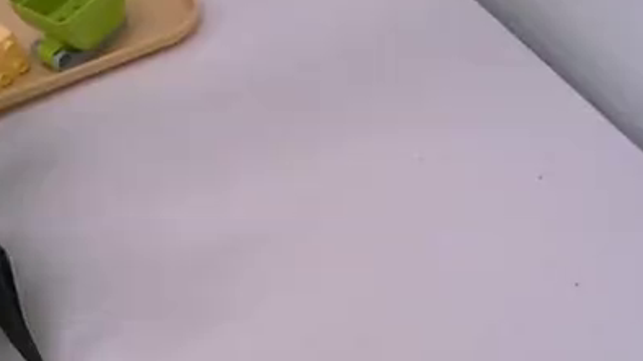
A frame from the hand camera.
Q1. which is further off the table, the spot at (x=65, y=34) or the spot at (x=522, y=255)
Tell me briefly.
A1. It's the spot at (x=65, y=34).

